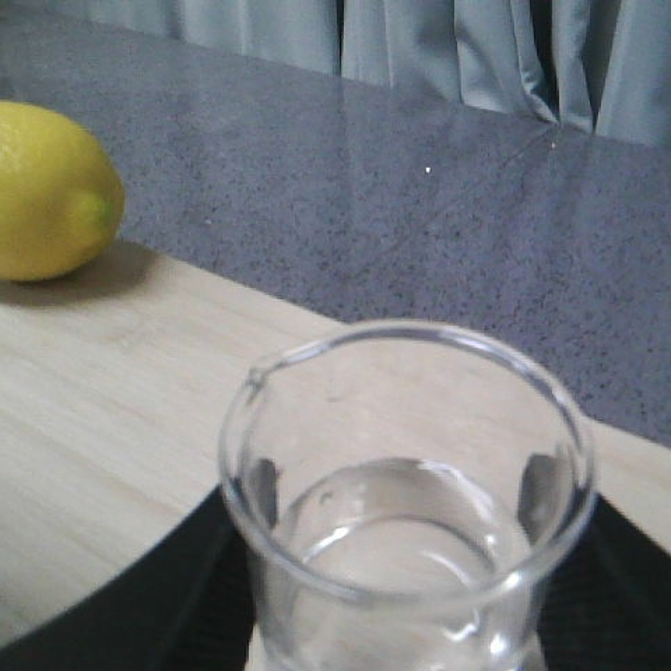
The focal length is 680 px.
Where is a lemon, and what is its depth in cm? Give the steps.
Position in the image: (39, 195)
Opposite edges: (39, 108), (39, 278)
Size in the image = 278 - 108 = 170 px
Actual size ≈ 6.2 cm
Distance = focal length · actual size / size in the image = 680 · 6.2 / 170 = 24.8 cm
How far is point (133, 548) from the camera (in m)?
0.17
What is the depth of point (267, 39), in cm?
62.1
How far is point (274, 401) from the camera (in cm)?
9.9
